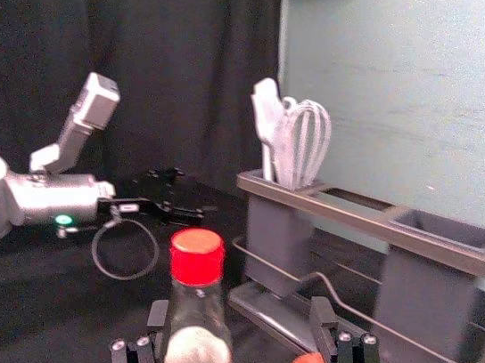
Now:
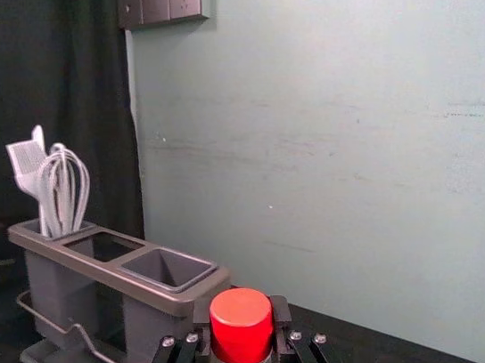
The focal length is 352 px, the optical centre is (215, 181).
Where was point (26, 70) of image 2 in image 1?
[190, 32]
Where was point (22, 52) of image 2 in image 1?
[189, 14]
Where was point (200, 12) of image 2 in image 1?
out of view
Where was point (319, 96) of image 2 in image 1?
out of view
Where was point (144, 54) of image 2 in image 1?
[300, 18]
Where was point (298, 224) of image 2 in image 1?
[462, 209]
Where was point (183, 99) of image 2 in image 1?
[339, 66]
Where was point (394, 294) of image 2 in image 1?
out of view
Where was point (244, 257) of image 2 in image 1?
hidden
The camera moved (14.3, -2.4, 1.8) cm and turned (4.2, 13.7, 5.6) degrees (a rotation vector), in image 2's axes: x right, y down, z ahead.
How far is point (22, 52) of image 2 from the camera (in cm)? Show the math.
Match in image 1: (189, 14)
Lens distortion: small
With the camera's turn undone = (189, 14) rotated by (-4.2, -13.7, -5.6) degrees = (88, 44)
Shift in x = 88 - 22 = 66 px
Pixels from centre = 88 - 215 = -127 px
Depth = (focal length * move right - pixels from centre * move ahead) / shift = (352 * 14.3 - (-127) * 1.8) / 66 = (5033.6 - (-228.6)) / 66 = 5262.2 / 66 = 79.7 cm
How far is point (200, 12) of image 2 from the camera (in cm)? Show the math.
Match in image 1: out of view, so can't triangulate
Estimated depth: about 75.1 cm
